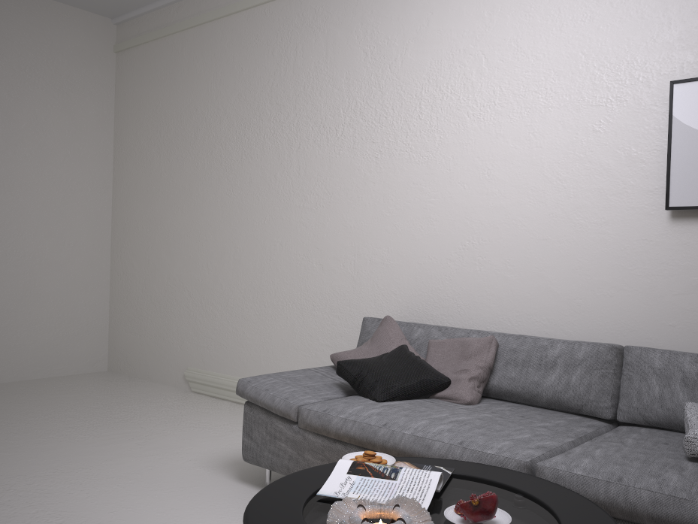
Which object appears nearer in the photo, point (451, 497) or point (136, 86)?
point (451, 497)

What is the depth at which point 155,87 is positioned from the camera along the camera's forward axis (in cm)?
575

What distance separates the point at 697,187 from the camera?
2.86m

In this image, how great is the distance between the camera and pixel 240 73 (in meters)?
5.01

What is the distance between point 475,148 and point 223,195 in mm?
2198

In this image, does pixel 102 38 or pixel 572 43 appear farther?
pixel 102 38

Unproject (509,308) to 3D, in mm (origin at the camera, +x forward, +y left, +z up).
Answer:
(3516, -855, -248)

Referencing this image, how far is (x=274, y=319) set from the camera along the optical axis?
15.5 ft

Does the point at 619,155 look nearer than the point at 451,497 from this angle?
No

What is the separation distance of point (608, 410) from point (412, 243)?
5.06 ft

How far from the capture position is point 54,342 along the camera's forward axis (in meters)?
5.81

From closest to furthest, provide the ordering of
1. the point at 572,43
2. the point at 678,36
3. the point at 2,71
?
the point at 678,36 < the point at 572,43 < the point at 2,71

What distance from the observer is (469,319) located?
367 centimetres

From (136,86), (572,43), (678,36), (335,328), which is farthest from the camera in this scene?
(136,86)

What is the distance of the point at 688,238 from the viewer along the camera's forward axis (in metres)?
2.94

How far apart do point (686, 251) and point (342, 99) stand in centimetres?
231

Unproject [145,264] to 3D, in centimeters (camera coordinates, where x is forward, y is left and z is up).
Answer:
(580, 176, -2)

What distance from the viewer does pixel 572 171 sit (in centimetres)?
331

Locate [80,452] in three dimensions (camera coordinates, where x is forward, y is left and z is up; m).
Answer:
(3.63, 1.45, -1.03)

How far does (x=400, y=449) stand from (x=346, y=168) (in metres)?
2.22

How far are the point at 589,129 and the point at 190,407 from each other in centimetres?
324

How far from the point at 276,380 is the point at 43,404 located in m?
2.42

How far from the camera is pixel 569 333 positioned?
10.8ft
